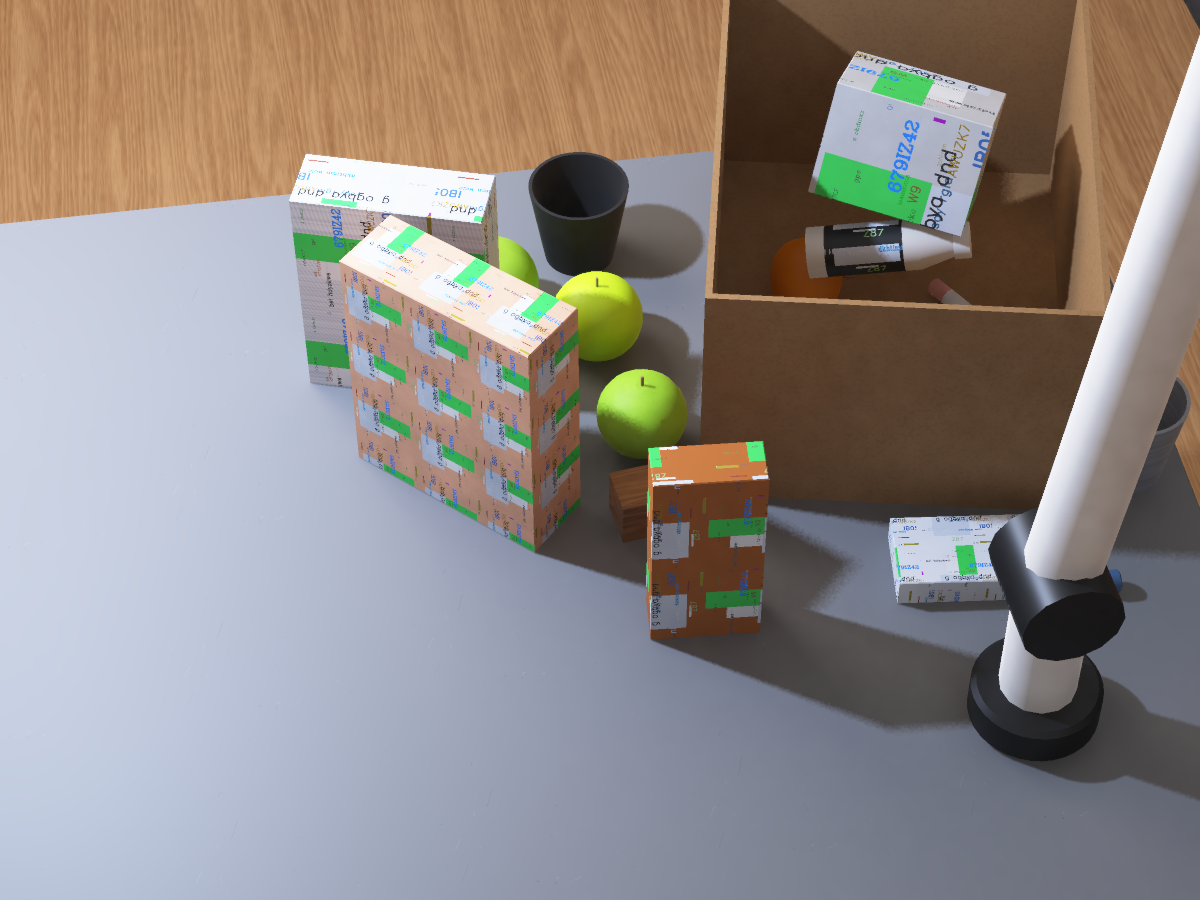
the cup at (x=578, y=210) camera range (cm): 242
the box at (x=906, y=143) camera range (cm): 222
the bottle at (x=880, y=248) camera range (cm): 226
point (x=375, y=260) camera range (cm): 209
